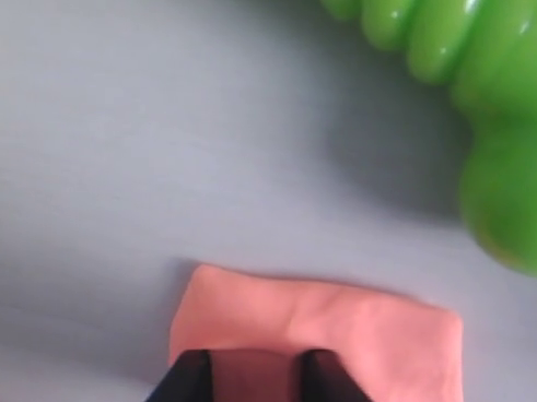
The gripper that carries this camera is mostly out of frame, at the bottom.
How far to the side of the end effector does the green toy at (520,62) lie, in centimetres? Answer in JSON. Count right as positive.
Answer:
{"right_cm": 3.8}
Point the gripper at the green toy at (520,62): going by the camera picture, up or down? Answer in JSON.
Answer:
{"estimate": "up"}
